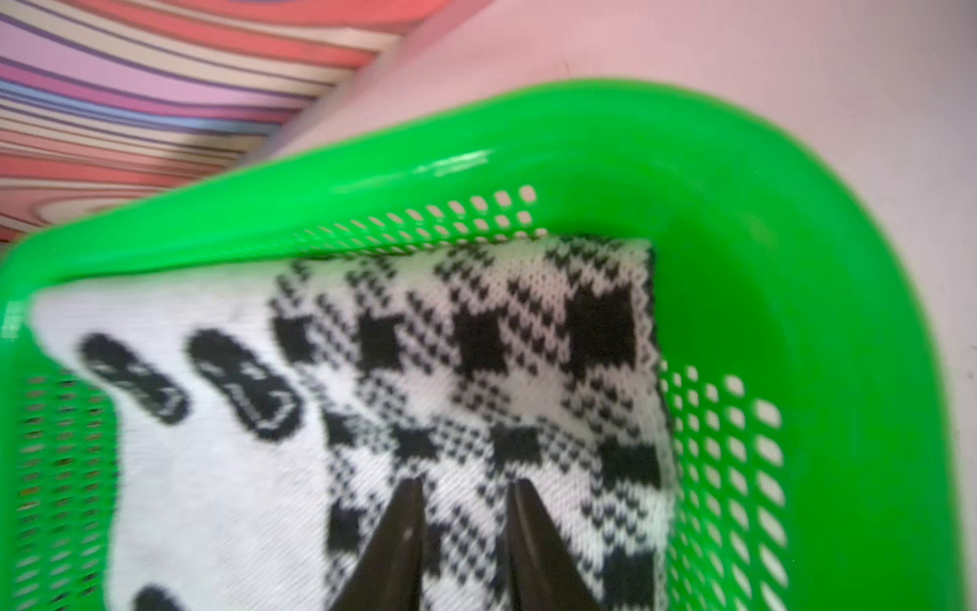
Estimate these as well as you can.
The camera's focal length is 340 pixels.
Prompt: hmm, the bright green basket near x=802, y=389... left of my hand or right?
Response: right

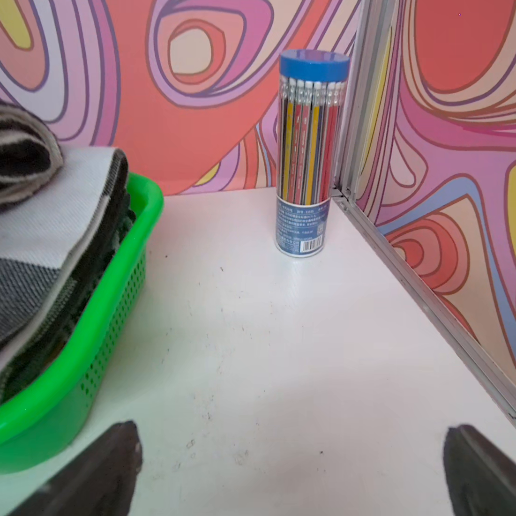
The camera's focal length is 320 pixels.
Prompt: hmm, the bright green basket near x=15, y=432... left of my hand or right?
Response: left

